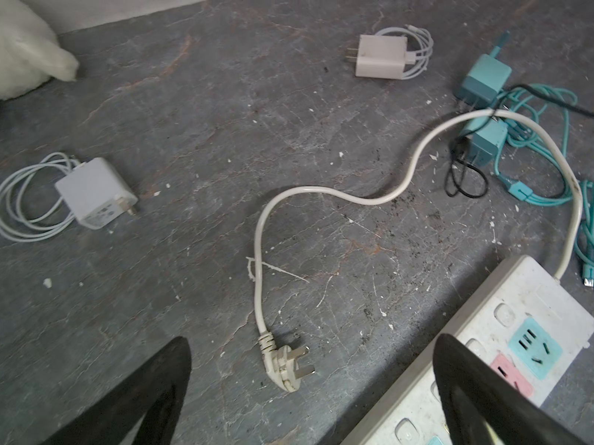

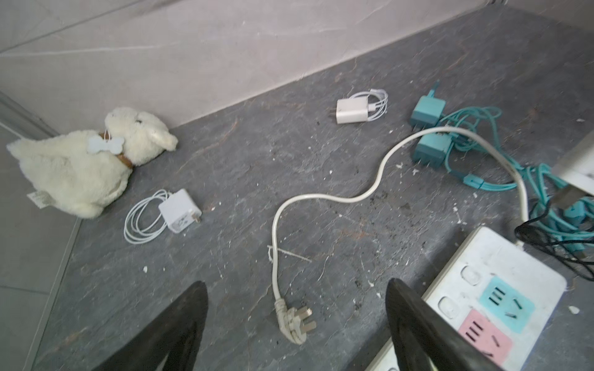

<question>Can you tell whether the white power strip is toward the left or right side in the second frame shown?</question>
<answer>right</answer>
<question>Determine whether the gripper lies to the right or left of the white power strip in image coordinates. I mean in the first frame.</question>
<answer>left</answer>
